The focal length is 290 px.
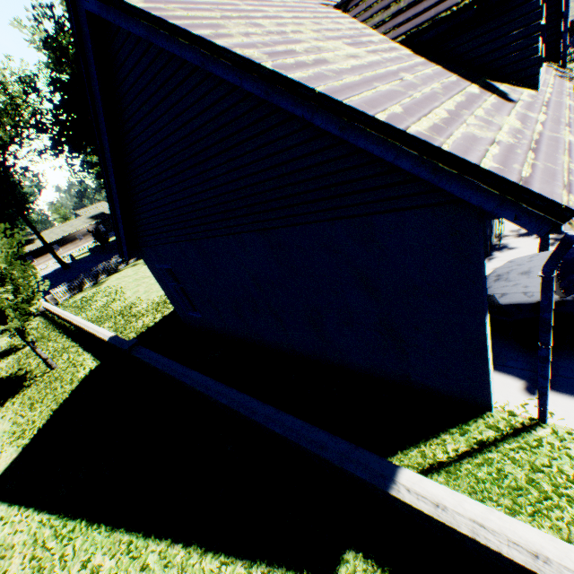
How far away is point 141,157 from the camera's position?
6.34 m

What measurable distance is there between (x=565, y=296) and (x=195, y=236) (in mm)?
7122

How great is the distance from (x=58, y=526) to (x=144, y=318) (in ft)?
29.7

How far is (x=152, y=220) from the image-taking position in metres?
7.71

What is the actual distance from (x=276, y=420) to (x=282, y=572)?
6.08 feet

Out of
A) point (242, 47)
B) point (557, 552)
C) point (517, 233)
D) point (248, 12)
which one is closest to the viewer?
point (557, 552)

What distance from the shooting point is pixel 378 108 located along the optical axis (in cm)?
288

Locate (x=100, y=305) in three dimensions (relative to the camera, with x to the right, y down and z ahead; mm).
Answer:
(-12219, 1207, 18844)

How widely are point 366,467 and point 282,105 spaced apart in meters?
4.58

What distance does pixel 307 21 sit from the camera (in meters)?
5.21

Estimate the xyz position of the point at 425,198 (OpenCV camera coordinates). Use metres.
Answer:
(1.61, -1.03, 3.33)

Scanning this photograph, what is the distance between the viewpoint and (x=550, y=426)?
13.5 ft

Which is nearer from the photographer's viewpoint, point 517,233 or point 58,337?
point 517,233

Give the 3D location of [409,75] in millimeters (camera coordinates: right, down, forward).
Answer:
(1723, -2972, 4039)

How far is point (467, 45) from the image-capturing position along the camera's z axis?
17.5 feet

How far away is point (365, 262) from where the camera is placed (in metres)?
4.35

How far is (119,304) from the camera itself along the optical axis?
683 inches

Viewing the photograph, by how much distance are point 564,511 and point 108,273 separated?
30.7m

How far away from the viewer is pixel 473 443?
4.26 m

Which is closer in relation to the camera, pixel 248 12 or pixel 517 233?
pixel 248 12

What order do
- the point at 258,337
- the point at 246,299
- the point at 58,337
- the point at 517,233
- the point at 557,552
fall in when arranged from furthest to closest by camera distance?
the point at 58,337
the point at 517,233
the point at 258,337
the point at 246,299
the point at 557,552

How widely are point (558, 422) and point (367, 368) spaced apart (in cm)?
284

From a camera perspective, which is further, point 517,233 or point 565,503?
point 517,233
